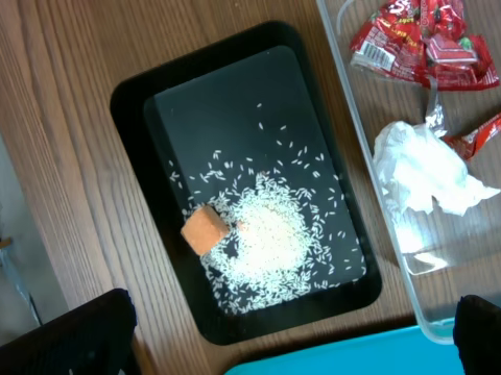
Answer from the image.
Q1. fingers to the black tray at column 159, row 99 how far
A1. 0.306 m

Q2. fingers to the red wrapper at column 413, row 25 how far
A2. 0.285 m

